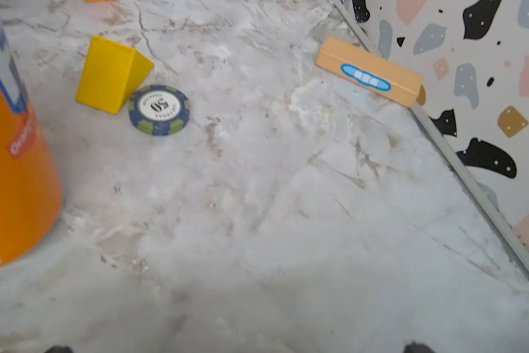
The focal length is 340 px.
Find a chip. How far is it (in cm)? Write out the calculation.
Location: (157, 104)
Edges: (128, 110), (189, 110)
Apparent span = 189 - 128 = 61 px
Real span ≈ 3.9 cm
Distance from the camera = focal length * real span / apparent span = 340 * 3.9 / 61 = 21.7 cm
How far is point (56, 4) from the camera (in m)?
0.288
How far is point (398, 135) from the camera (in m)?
0.263
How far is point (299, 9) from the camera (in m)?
0.358
